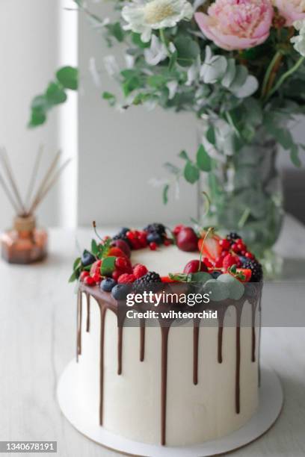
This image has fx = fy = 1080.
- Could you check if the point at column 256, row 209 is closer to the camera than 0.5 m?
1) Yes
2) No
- 2
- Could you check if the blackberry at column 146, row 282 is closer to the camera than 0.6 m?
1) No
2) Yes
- 1
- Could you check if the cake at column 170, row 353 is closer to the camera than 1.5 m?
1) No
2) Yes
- 2
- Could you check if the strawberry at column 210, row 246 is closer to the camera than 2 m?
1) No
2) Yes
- 2
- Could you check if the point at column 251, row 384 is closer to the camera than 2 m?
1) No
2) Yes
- 2
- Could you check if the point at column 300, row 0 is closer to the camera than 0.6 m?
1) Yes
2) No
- 2
